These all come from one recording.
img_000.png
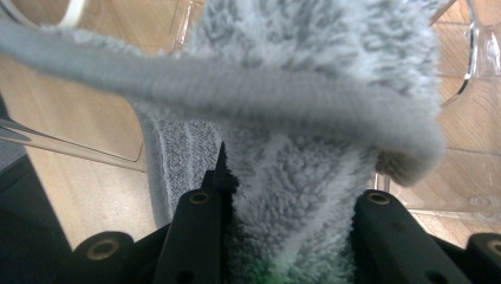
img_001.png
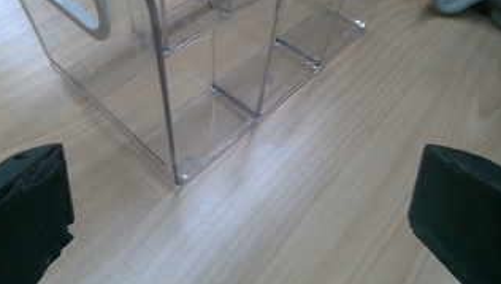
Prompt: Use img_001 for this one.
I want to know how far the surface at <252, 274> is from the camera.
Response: 19cm

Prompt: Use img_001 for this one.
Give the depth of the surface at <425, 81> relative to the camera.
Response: 30cm

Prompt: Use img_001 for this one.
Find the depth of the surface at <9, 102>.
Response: 24cm

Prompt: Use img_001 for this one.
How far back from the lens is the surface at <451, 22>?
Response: 36cm

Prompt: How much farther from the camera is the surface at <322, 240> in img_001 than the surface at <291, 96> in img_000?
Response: 15cm

